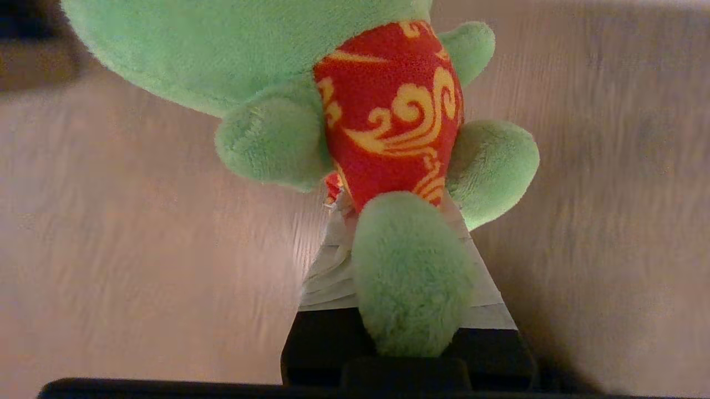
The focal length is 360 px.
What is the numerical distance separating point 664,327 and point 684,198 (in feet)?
1.004

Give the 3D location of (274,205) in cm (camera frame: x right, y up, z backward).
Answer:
(-11.7, 0.0, -52.0)

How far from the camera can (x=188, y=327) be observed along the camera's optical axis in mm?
586

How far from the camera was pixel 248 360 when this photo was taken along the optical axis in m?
0.635

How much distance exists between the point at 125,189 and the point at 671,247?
933mm

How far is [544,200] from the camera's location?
589 mm

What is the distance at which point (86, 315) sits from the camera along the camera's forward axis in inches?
21.53

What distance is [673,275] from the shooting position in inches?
27.72

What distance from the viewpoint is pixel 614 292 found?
0.702 m

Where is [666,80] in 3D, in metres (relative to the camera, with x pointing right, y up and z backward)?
(0.466, 0.187, -0.534)

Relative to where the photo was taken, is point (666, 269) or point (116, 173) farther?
point (666, 269)

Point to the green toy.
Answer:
(389, 111)

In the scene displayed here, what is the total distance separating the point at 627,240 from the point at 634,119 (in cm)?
23.0

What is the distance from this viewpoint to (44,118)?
42.8 centimetres

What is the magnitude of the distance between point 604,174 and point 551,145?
4.79 inches

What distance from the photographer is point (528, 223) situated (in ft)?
1.978

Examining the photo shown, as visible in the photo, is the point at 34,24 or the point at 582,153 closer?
the point at 34,24
